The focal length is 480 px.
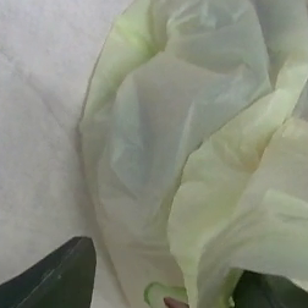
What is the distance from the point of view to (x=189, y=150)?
21.1 cm

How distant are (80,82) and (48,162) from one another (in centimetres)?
4.9

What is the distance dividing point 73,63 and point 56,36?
0.017 meters

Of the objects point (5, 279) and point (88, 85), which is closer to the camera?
point (5, 279)

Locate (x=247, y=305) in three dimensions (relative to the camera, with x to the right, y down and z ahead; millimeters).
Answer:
(21, 35, 107)

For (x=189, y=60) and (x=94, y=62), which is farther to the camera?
(x=94, y=62)

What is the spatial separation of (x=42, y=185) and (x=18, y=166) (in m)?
0.016

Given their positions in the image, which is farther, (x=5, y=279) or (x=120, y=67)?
(x=120, y=67)

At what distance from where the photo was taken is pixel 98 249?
10.87 inches

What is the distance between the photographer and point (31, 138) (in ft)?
0.832

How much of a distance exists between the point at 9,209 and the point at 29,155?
0.030 m

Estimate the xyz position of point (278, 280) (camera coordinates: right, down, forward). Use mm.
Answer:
(28, 29, 105)

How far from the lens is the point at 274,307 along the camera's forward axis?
92mm

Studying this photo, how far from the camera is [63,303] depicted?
0.368 feet

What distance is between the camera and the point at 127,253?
0.811 ft

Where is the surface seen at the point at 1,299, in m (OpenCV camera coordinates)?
(-0.030, 0.029, 0.093)

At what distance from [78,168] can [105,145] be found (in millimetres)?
33

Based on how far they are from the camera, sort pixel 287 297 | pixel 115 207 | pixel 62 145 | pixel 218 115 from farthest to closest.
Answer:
pixel 62 145, pixel 115 207, pixel 218 115, pixel 287 297

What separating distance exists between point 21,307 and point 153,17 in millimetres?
226

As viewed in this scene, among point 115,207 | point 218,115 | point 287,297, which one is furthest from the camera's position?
point 115,207

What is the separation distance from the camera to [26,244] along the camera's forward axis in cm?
24.9

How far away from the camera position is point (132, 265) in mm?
251

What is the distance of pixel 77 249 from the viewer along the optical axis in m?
0.130
